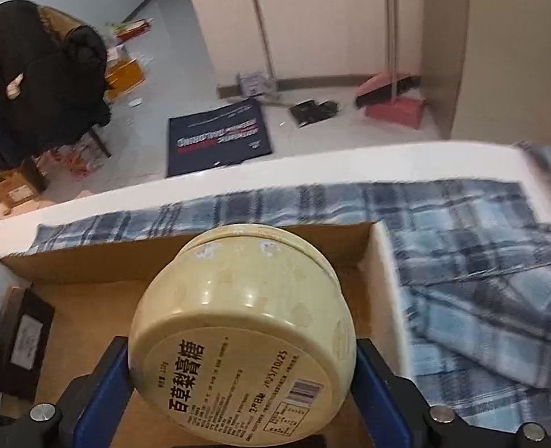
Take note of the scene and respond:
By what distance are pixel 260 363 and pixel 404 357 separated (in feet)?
0.212

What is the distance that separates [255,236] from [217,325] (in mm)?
30

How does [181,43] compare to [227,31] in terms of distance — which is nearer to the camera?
[227,31]

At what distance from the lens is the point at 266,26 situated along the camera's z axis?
1.302m

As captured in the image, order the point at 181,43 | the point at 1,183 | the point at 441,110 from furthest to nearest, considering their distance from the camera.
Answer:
the point at 181,43, the point at 1,183, the point at 441,110

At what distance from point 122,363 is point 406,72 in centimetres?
162.9

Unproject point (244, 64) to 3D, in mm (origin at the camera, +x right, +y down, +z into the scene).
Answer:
(-123, -727, 1473)

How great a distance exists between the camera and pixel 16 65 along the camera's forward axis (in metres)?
0.893

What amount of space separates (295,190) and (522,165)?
188 mm

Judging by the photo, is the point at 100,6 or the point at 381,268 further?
the point at 100,6

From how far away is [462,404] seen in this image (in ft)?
0.463

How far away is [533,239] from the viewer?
0.172 meters

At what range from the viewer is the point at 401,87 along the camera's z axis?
52.98 inches

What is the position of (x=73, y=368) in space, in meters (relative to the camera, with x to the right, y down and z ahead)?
(-0.117, 0.084, 0.168)

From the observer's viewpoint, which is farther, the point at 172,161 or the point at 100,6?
the point at 100,6

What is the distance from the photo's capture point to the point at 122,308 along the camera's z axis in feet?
0.609

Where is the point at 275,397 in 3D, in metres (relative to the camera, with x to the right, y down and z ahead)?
(0.001, 0.048, 0.089)

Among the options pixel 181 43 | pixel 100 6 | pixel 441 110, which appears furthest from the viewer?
pixel 100 6

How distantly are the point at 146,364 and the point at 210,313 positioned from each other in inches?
1.10

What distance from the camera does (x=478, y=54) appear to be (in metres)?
0.869

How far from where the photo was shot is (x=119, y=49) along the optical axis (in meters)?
1.810

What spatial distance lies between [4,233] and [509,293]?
39.8 centimetres

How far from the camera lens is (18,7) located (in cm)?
79.4
